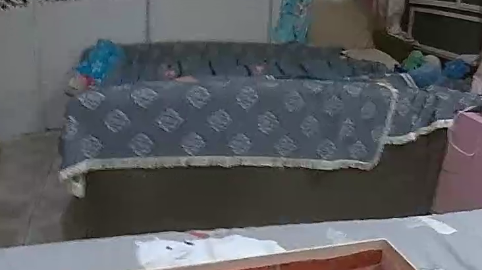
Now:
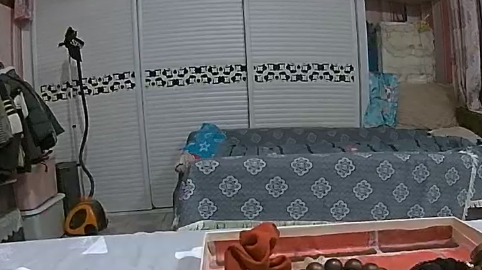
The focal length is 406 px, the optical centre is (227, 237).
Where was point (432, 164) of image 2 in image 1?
[346, 97]
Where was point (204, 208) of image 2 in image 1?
[88, 146]
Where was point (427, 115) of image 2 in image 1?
[341, 35]
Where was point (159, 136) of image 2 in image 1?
[52, 54]
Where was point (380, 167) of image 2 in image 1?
[287, 98]
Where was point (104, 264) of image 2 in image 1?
out of view
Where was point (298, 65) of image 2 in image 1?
out of view
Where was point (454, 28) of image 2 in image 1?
out of view
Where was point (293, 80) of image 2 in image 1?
out of view
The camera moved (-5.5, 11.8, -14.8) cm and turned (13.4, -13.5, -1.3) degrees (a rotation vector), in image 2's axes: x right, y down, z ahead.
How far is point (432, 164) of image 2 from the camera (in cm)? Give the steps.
In image 1: (346, 97)
Lens distortion: too large to triangulate
Estimated depth ≈ 155.2 cm
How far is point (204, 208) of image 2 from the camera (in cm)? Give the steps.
In image 1: (88, 146)
Lens distortion: too large to triangulate
Estimated depth ≈ 156.1 cm
